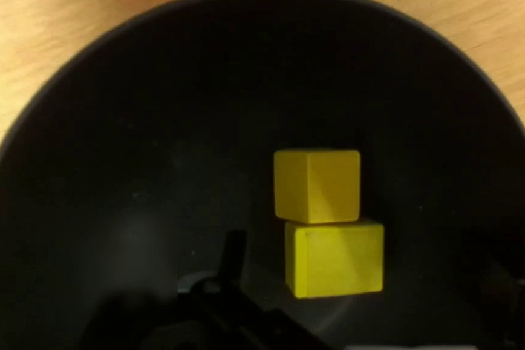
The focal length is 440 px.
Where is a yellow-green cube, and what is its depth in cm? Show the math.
Location: (332, 251)
Endpoints: (334, 224), (334, 296)
Size in pixels = 296 - 224 = 72 px
True size ~ 2.9 cm
Distance from the camera = focal length * true size / size in pixels = 440 * 2.9 / 72 = 17.7 cm
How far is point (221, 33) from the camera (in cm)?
12.5
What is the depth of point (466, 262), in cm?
16.0
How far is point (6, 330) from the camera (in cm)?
12.0
